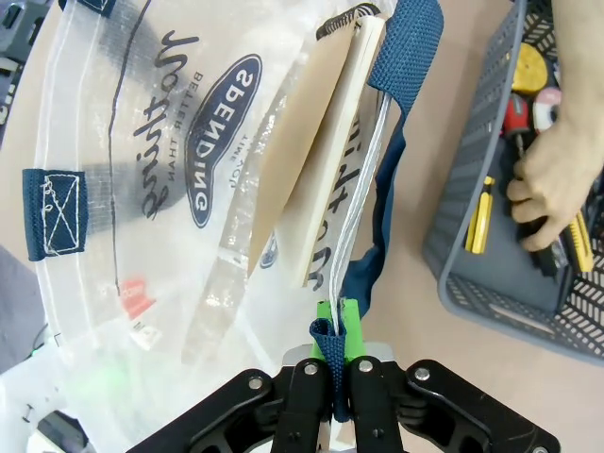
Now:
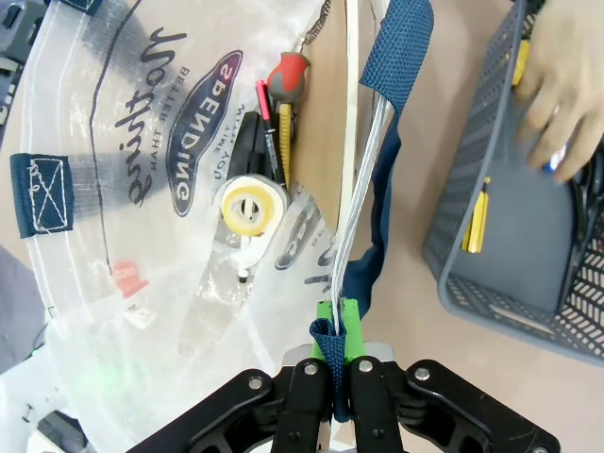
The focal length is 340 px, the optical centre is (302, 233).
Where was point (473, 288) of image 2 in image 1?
[473, 287]
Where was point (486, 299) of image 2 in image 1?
[486, 299]
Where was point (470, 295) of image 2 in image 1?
[470, 295]
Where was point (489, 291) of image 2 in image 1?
[489, 290]
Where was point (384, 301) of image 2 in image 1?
[384, 301]
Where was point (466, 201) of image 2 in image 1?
[467, 201]
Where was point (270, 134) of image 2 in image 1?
moved
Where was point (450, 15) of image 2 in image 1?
[451, 15]
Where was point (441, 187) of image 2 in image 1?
[441, 186]
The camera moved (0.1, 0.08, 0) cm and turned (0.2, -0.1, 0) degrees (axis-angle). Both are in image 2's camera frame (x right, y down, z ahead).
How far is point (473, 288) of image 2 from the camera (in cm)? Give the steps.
Same point in image 1: (473, 287)
Lens distortion: too large to triangulate
Depth ≈ 32.3 cm
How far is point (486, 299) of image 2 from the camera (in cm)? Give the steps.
Same point in image 1: (486, 299)
Lens distortion: too large to triangulate
Depth ≈ 29.5 cm
